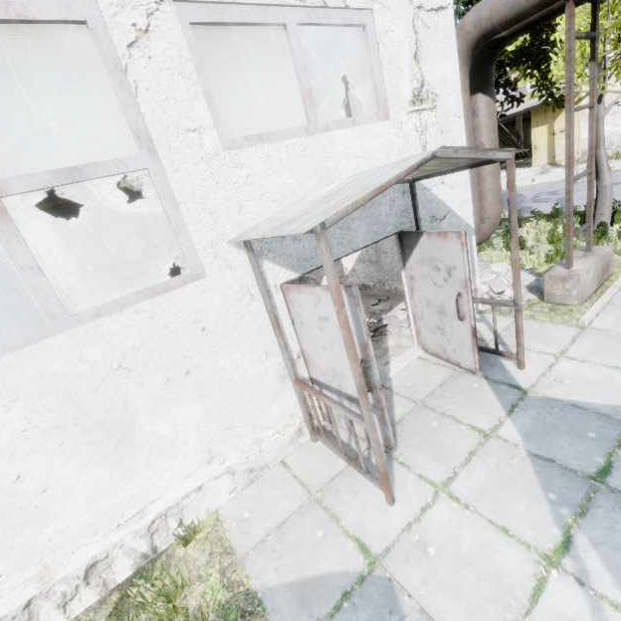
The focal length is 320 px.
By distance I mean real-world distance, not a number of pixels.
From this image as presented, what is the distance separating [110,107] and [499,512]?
12516 mm

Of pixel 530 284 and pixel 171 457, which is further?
pixel 530 284

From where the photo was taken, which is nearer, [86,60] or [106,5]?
[106,5]

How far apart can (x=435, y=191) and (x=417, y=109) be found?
1278 mm

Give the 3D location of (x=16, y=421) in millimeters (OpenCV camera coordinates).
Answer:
(-2547, 960, 2739)

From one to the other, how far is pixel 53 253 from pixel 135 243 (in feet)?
13.0

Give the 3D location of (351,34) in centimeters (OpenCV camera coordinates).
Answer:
(83, -554, 640)

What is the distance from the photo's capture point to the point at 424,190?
17.4 feet

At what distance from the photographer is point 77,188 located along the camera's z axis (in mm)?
16953

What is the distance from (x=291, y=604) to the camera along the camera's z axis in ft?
9.21

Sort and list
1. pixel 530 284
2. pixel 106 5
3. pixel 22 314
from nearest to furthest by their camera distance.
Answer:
1. pixel 106 5
2. pixel 530 284
3. pixel 22 314

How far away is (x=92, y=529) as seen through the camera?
3187mm

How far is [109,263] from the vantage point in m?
9.77

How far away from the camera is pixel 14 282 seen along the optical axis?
16.1 metres

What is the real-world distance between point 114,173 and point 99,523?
136 inches

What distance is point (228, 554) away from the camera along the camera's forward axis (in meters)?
3.37

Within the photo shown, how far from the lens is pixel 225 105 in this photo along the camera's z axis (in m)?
11.3

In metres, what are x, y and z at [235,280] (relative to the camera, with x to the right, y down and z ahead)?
(-0.87, -0.35, 3.67)

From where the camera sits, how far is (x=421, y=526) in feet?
10.2

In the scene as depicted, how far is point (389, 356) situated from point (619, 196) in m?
12.7

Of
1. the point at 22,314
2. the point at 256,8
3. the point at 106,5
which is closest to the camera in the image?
the point at 106,5

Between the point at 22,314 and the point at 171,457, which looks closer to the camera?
the point at 171,457

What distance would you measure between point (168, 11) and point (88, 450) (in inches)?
166
